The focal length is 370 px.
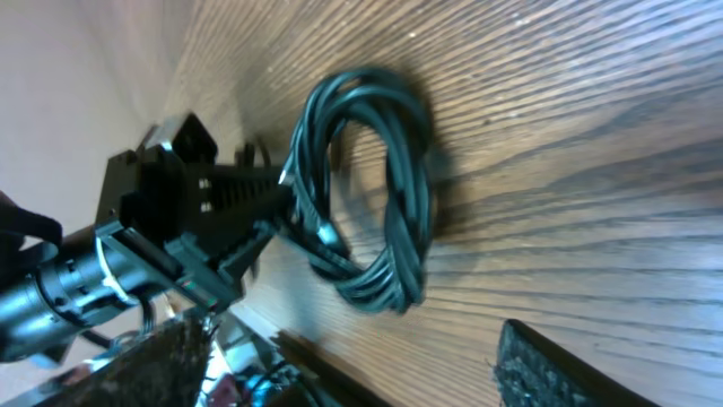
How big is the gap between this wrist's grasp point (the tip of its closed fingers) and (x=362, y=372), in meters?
0.271

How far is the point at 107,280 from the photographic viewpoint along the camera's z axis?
199 mm

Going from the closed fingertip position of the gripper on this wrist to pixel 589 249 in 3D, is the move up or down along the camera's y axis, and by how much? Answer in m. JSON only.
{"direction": "up", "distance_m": 0.019}

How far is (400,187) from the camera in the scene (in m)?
0.151

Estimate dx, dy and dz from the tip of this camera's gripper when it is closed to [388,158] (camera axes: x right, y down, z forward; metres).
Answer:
(0.013, -0.053, 0.061)

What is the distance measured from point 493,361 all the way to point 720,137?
13.7cm

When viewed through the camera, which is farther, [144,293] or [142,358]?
[144,293]

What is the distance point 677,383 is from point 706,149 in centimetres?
7.8

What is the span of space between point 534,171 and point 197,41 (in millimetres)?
316

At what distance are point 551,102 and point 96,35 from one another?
97.9 centimetres

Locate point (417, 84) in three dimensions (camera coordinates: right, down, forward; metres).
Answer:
(0.024, -0.048, 0.150)

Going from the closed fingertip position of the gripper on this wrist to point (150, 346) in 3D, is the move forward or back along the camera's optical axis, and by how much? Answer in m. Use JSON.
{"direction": "back", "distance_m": 0.023}

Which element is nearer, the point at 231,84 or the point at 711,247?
the point at 711,247

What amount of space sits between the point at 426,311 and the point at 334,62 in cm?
14.6

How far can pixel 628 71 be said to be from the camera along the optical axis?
94mm

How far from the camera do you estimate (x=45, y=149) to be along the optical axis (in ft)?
2.402

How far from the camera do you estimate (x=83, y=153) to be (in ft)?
2.508

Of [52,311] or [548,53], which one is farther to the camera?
[52,311]

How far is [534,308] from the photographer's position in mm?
149

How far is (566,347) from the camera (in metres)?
0.144

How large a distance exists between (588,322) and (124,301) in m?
0.230

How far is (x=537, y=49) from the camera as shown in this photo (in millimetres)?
109

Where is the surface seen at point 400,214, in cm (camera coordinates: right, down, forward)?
(1.7, 0.5, 15.0)

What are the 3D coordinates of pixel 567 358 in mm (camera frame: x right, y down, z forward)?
(41, 31, 71)

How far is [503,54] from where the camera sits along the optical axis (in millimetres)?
117

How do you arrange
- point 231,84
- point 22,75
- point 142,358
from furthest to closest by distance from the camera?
point 22,75, point 231,84, point 142,358

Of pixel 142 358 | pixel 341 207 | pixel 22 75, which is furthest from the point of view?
pixel 22 75
